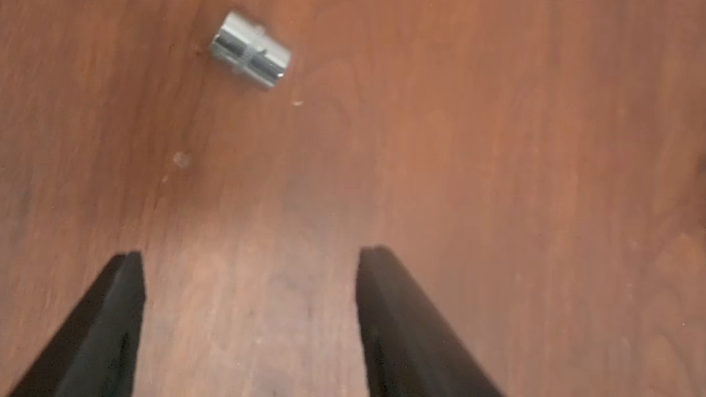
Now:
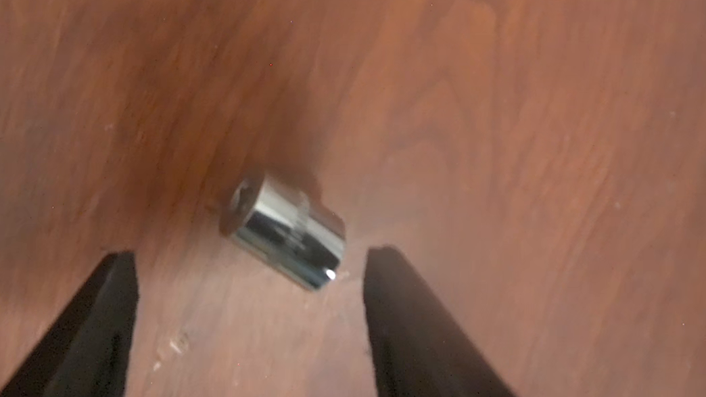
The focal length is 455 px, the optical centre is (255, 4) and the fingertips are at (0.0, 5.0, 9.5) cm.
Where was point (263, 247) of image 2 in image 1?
[229, 54]
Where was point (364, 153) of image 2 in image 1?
[302, 9]
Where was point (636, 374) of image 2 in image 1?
[535, 185]
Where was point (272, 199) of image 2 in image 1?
[235, 23]
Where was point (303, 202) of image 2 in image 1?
[259, 29]
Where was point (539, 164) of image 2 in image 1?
[428, 17]
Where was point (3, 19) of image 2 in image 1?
out of view
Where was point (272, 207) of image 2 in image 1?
[235, 29]
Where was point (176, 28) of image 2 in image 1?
out of view
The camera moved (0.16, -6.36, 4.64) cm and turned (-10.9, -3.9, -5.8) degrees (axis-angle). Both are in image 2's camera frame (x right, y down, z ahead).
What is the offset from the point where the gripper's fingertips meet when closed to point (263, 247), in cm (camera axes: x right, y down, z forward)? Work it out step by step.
Match in image 1: (229, 54)
Lens distortion: small
Corrected for the turn = (229, 54) rotated by (10.9, 3.9, 5.8) degrees = (260, -34)
Shift in y = -34 - 247 = -281 px
Pixels from centre = -34 - 4 = -38 px
Depth = (focal length × move down - pixels from centre × move ahead) / shift = (455 × (-6.36) - (-38) × 4.64) / (-281) = (-2893.8 - (-176.32)) / (-281) = -2717.48 / (-281) = 9.7 cm
Right of the camera ≈ 0.2 cm
Down from the camera ≈ 4.8 cm
Offset = (right, down, depth) - fingertips = (0.2, 4.8, 9.7) - (0.0, 5.0, 9.5) = (0.2, -0.2, 0.2) cm
Between the fingers? yes
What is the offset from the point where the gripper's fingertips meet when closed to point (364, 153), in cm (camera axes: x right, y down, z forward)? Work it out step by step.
Match in image 1: (302, 9)
Lens distortion: small
Corrected for the turn = (302, 9) rotated by (10.9, 3.9, 5.8) degrees = (338, -72)
Shift in y = -72 - 153 = -225 px
Pixels from centre = -72 - 4 = -76 px
Depth = (focal length × move down - pixels from centre × move ahead) / shift = (455 × (-6.36) - (-76) × 4.64) / (-225) = (-2893.8 - (-352.64)) / (-225) = -2541.16 / (-225) = 11.3 cm
Right of the camera ≈ 2.7 cm
Down from the camera ≈ 3.5 cm
Offset = (right, down, depth) - fingertips = (2.7, 3.5, 11.3) - (0.0, 5.0, 9.5) = (2.7, -1.5, 1.8) cm
Between the fingers? no
